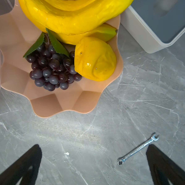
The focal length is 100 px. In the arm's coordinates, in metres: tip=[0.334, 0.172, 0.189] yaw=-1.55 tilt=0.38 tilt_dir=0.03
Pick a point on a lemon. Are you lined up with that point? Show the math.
Lemon: pixel (94, 59)
Where the gripper would land: (96, 105)
Gap right in the picture: about -0.003 m
Gap up in the picture: about 0.091 m
Picture right, in the arm's axes = (cos(yaw), sin(yaw)) = (cos(-1.55), sin(-1.55)) = (0.021, -1.000)
Picture up, in the arm's axes = (-sin(yaw), cos(yaw)) = (1.000, 0.021)
Move = gap right * picture right + gap up * picture up = -0.003 * (0.021, -1.000) + 0.091 * (1.000, 0.021) = (0.091, 0.005) m
Goal = tip + move = (0.334, 0.172) + (0.091, 0.005) = (0.425, 0.177) m
Distance to move = sqrt(0.091^2 + 0.005^2) = 0.091 m
Lined up (within 0.02 m)? 0.091 >= 0.02, so no
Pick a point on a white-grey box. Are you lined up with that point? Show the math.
White-grey box: pixel (159, 24)
Where the gripper would land: (96, 105)
Gap right in the picture: about 0.121 m
Gap up in the picture: about 0.164 m
Picture right, in the arm's axes = (cos(yaw), sin(yaw)) = (cos(-1.55), sin(-1.55)) = (0.021, -1.000)
Picture up, in the arm's axes = (-sin(yaw), cos(yaw)) = (1.000, 0.021)
Move = gap right * picture right + gap up * picture up = 0.121 * (0.021, -1.000) + 0.164 * (1.000, 0.021) = (0.167, -0.118) m
Goal = tip + move = (0.334, 0.172) + (0.167, -0.118) = (0.501, 0.054) m
Distance to move = sqrt(0.167^2 + (-0.118)^2) = 0.204 m
Lined up (within 0.02 m)? 0.204 >= 0.02, so no
